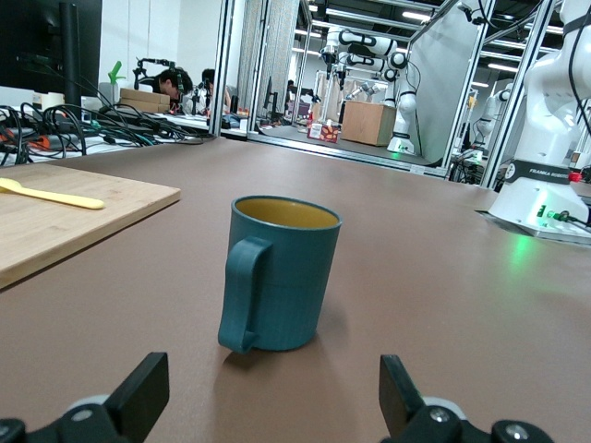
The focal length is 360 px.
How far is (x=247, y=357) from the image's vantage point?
0.244 m

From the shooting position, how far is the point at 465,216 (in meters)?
0.852

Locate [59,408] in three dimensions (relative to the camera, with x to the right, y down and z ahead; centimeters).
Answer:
(-12.1, 9.3, 18.0)

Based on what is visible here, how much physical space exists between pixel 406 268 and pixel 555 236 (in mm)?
520

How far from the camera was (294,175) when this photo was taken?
98.5cm

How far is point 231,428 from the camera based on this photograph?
187 mm

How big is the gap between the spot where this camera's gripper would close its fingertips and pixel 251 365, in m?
0.082

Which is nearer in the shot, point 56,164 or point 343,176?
point 56,164

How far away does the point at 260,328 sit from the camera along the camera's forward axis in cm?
24.6

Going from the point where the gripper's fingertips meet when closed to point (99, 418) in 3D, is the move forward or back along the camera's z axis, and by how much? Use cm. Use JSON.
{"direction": "back", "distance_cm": 6.3}

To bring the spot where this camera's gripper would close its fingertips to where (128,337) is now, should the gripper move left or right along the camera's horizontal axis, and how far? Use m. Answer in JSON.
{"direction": "left", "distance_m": 0.105}

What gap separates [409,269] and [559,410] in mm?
226

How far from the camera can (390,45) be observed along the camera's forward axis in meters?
2.497

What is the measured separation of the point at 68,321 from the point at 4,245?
0.386 feet

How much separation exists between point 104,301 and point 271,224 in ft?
0.502

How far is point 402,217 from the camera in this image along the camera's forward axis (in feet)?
2.378

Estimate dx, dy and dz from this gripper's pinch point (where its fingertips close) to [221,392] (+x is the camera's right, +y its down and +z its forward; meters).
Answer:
(-0.035, 0.036, 0.045)

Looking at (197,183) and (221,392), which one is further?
(197,183)

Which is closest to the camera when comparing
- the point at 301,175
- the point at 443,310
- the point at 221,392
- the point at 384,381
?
the point at 384,381

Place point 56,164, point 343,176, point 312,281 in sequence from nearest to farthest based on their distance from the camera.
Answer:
point 312,281 → point 56,164 → point 343,176

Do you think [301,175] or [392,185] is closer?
[301,175]

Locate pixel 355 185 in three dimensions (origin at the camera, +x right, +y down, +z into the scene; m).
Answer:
(0.162, -0.114, 1.010)

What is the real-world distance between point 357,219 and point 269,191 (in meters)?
0.200

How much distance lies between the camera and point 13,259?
0.926 ft

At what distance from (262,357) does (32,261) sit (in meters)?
0.210

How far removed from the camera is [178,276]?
1.094ft

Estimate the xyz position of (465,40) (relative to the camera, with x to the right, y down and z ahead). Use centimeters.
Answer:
(101.4, -112.3, 214.8)
